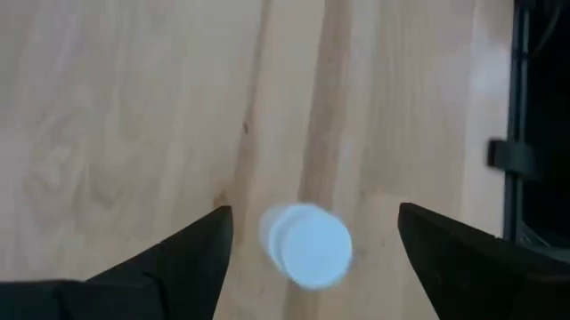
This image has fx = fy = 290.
camera to the lone pill bottle near (x=305, y=246) distance pls
Answer in a sentence.
=> The range from the camera to the lone pill bottle near (x=305, y=246) is 144 millimetres.
So how far away from us is the surface at (x=238, y=181) in this picture? Answer in a sentence.
=> The surface at (x=238, y=181) lies at roughly 209 millimetres from the camera.
Is the surface at (x=429, y=207) more remote from the camera than the surface at (x=256, y=234)? Return a boolean.
=> True
Tell which is farther away: the surface at (x=41, y=180) or the surface at (x=386, y=99). Answer in a sentence.
=> Of the surface at (x=41, y=180) and the surface at (x=386, y=99), the one farther from the camera is the surface at (x=386, y=99).
The lone pill bottle near (x=305, y=246) is how far from the surface at (x=256, y=225)? Answer in a sentence.
=> The estimated distance from the lone pill bottle near (x=305, y=246) to the surface at (x=256, y=225) is 73 millimetres.
How far back from the lens is the surface at (x=256, y=225)? Answer in a sentence.
=> The camera sees the surface at (x=256, y=225) at a depth of 210 millimetres.
Please determine how far apart the surface at (x=289, y=130) and the surface at (x=41, y=180) are. Answer in a sentence.
=> In the real scene, the surface at (x=289, y=130) and the surface at (x=41, y=180) are separated by 166 millimetres, point to point.
Guess how far the surface at (x=289, y=130) is from the lens. Answer in a sentence.
=> The z-distance from the camera to the surface at (x=289, y=130) is 224 millimetres.
